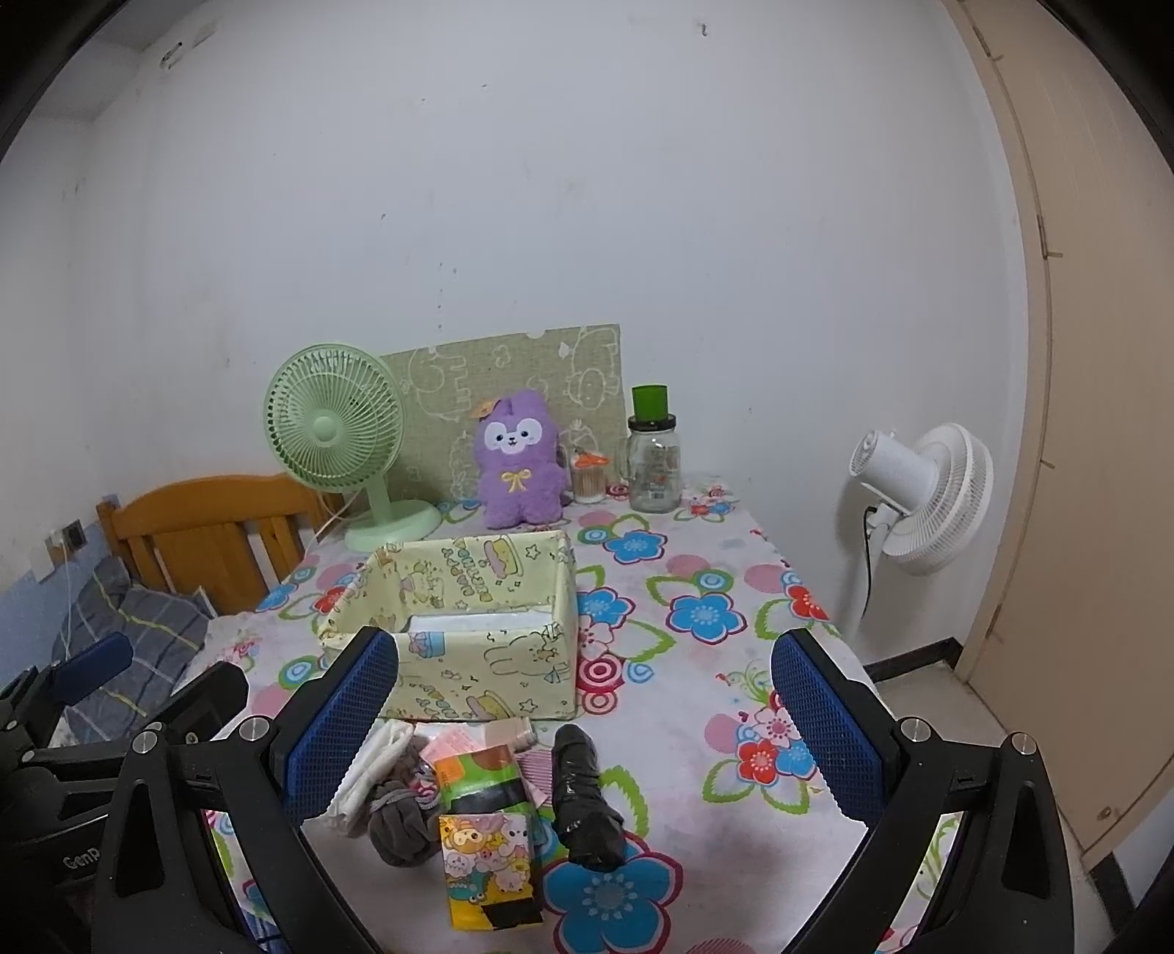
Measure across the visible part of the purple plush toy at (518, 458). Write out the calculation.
Actual size ≈ 12.2 cm
Edge pixels: (478, 463), (555, 454)
Size in pixels = √((555 - 478)² + (463 - 454)²) = 78 px
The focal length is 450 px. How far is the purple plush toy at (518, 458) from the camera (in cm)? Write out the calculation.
Distance = focal length × actual size / size in pixels = 450 × 12.2 / 78 = 70.4 cm
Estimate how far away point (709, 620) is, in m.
0.430
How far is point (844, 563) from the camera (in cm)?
89.8
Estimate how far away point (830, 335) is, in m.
0.715
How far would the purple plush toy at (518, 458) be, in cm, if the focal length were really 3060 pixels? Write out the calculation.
Distance = focal length × actual size / size in pixels = 3060 × 12.2 / 78 = 478.6 cm
